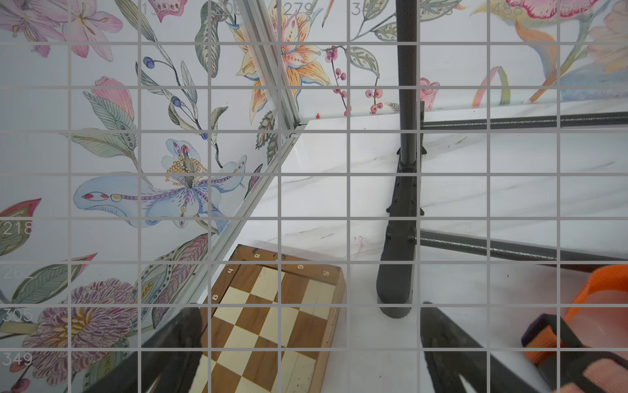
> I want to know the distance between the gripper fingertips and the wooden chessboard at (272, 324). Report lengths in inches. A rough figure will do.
4
